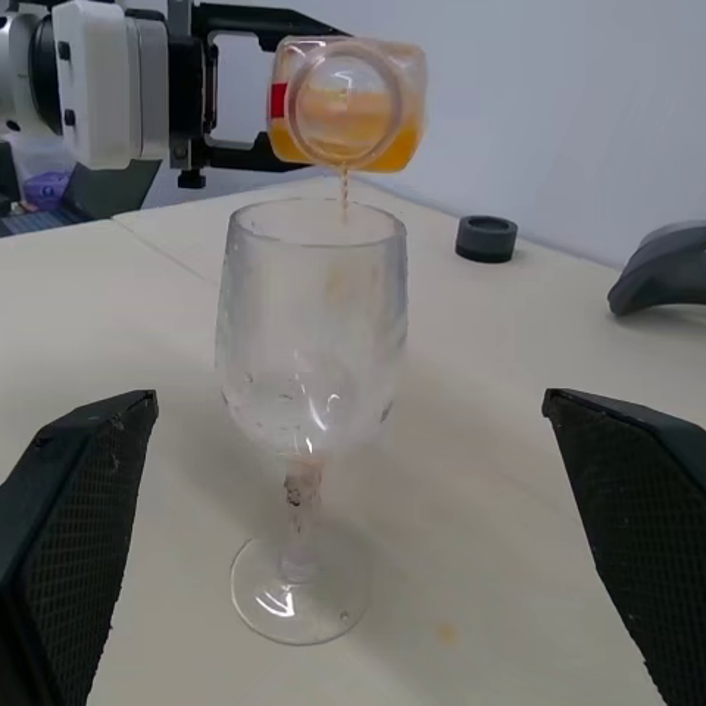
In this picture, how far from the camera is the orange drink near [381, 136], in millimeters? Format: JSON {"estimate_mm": 205}
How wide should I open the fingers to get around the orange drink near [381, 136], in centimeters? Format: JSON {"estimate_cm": 5.7}
